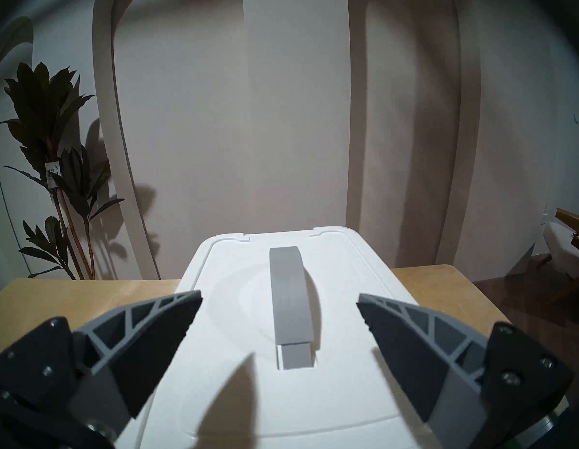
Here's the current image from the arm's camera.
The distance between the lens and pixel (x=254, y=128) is 46.1 inches.
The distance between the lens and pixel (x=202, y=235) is 61.1 inches.
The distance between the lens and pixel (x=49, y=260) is 38.6 inches.
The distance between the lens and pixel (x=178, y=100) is 49.0 inches.
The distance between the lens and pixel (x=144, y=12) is 40.9 inches.
